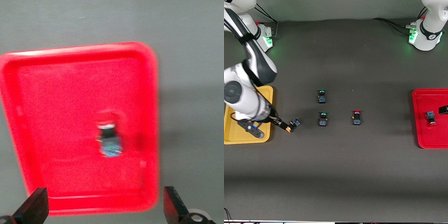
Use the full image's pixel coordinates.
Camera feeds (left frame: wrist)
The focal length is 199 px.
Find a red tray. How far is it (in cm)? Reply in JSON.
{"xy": [46, 103], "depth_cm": 36.5}
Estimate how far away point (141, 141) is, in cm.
39.0
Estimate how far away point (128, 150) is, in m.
0.397
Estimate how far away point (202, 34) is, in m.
0.324
